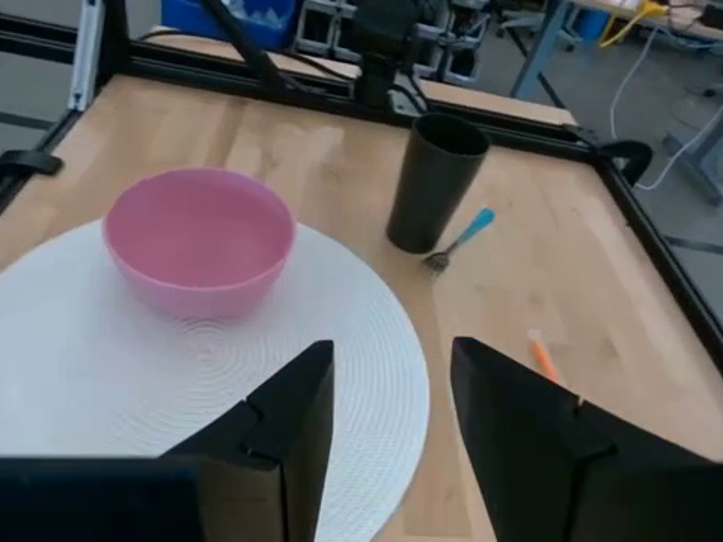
To move the pink bowl at [199, 225] off the picture by the shortest route, should it be slid left or right? Answer: left
To get the pink bowl at [199, 225] more centred, should the arm rotate the camera a bit right? Answer: no
